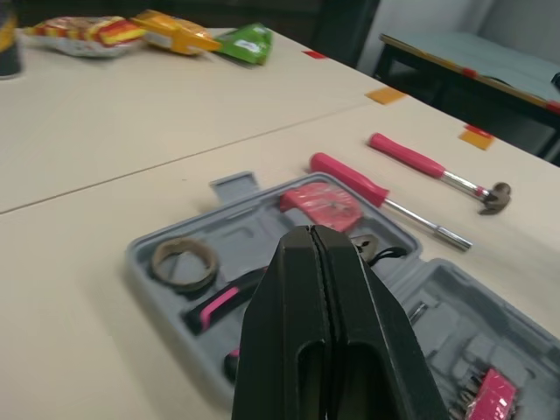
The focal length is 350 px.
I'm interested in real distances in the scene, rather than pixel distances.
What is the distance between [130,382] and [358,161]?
320 millimetres

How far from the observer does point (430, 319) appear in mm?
219

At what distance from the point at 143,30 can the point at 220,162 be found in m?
0.31

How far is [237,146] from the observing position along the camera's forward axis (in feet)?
1.18

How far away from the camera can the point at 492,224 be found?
35.8cm

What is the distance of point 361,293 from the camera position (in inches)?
2.60

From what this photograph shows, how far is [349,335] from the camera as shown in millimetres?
58

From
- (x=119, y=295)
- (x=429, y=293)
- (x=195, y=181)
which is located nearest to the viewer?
(x=119, y=295)

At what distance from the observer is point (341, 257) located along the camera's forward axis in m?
0.07

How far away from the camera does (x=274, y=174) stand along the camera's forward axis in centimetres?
33.3

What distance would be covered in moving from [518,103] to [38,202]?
4.008 ft

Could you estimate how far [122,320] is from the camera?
0.592 feet

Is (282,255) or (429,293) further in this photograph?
(429,293)

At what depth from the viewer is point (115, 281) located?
19.8 cm

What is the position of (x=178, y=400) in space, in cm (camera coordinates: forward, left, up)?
(15.6, 4.7, -8.8)

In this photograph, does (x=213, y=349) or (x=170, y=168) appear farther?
(x=170, y=168)

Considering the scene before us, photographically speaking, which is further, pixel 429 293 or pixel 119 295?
pixel 429 293

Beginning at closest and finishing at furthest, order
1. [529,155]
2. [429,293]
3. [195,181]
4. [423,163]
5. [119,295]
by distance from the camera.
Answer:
[119,295]
[429,293]
[195,181]
[423,163]
[529,155]

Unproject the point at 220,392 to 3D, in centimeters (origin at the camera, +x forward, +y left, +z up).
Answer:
(15.6, 2.8, -8.3)

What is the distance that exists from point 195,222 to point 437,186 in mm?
292

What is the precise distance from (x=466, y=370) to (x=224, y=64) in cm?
52.8

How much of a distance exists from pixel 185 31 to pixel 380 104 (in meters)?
0.33

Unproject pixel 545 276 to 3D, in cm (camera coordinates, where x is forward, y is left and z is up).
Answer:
(30.5, -23.7, -6.1)
